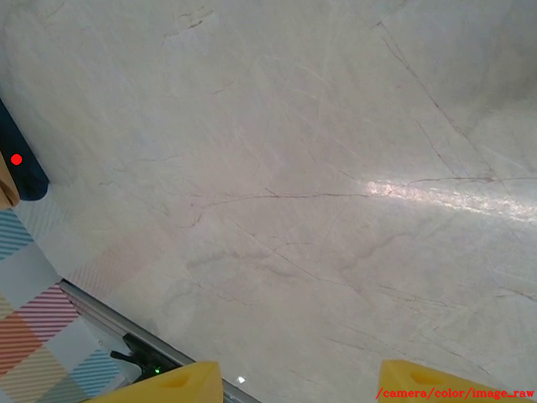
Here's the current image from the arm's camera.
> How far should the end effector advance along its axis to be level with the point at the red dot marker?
27.8cm
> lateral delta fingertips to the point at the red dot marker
25.6cm to the left
